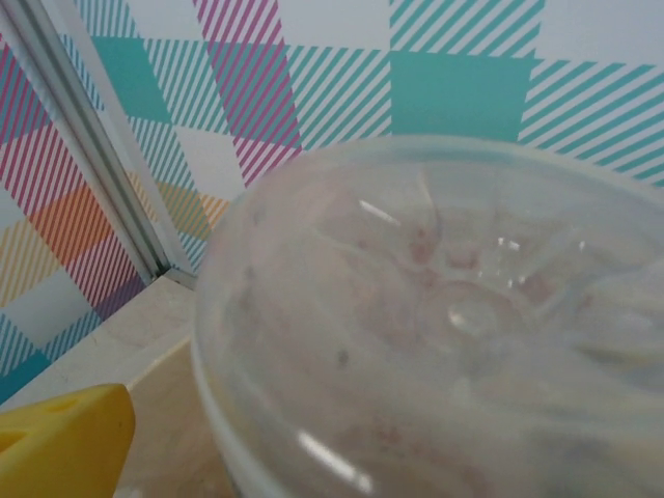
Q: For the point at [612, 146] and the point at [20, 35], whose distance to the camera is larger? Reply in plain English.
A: Looks like the point at [20, 35].
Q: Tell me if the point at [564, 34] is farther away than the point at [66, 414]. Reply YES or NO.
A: YES.
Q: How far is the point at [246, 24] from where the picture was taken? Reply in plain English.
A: Approximately 12.3 in.
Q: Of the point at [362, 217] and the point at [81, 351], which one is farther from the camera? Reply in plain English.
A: The point at [81, 351] is further.
